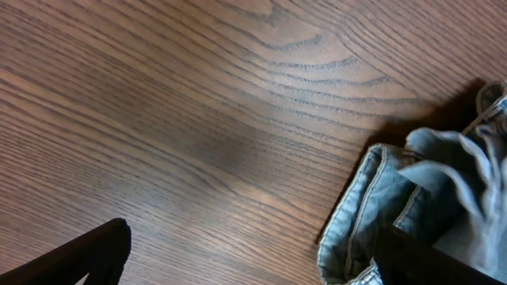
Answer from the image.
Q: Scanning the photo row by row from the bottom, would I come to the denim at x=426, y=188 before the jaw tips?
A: No.
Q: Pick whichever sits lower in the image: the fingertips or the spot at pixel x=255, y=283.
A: In the image, the spot at pixel x=255, y=283 appears lower than the fingertips.
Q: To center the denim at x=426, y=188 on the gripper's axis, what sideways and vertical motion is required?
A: Move the gripper 13.7 cm right and 5.0 cm down.
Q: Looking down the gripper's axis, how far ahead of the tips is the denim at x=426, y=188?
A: I'd say 9.6 cm.
